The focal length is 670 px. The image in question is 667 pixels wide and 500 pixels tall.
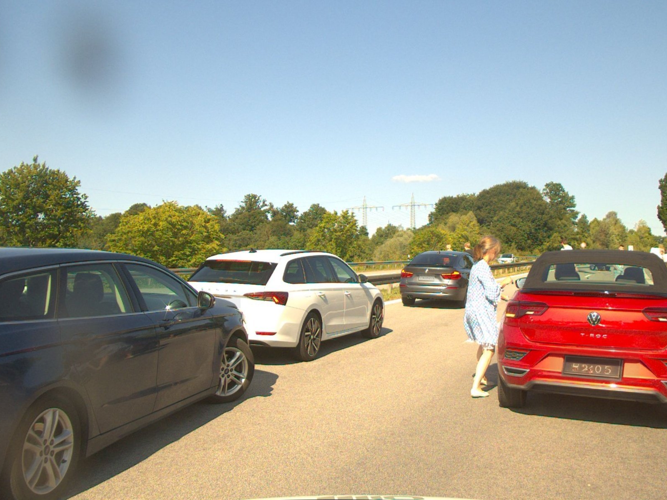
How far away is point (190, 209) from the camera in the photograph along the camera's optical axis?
49.1m

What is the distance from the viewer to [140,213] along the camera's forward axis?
48.6 meters

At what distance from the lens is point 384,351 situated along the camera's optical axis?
10006 millimetres

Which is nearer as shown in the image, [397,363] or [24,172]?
[397,363]

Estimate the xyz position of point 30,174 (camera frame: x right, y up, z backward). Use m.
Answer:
(-17.06, 4.03, -37.87)

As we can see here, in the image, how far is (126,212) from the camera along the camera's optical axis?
4848 cm

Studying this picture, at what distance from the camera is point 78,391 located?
14.0ft

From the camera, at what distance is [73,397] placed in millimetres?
4247

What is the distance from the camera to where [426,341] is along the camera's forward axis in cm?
1128

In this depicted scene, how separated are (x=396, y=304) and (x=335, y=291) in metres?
8.78

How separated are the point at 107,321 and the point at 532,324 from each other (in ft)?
11.9

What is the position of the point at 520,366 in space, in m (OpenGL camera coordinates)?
(1.69, -1.00, -6.10)

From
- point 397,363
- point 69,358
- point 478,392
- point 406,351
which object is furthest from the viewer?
point 406,351

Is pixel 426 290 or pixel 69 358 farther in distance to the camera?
pixel 426 290

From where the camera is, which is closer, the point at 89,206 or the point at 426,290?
the point at 426,290

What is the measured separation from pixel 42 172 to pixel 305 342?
34.5m

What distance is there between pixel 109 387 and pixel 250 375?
238 cm

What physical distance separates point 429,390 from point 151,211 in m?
42.8

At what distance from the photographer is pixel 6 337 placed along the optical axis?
3.72 m

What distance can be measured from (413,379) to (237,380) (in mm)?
2257

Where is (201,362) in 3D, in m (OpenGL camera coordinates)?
(-1.15, -0.93, -5.87)

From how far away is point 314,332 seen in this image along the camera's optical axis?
9183 millimetres

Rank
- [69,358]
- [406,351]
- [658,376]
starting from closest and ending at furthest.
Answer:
[69,358], [658,376], [406,351]
